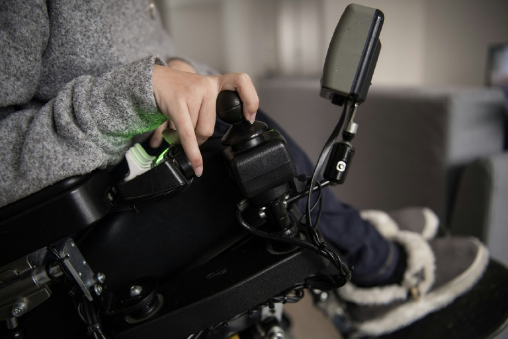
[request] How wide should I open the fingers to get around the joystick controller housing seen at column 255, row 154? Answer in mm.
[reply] 64 millimetres
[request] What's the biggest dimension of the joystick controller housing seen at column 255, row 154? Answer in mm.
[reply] 124 millimetres
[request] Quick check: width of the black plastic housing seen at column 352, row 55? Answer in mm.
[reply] 55 millimetres
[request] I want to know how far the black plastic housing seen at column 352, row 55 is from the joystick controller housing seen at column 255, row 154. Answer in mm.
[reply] 159 millimetres
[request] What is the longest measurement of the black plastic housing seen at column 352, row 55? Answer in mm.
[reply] 111 millimetres
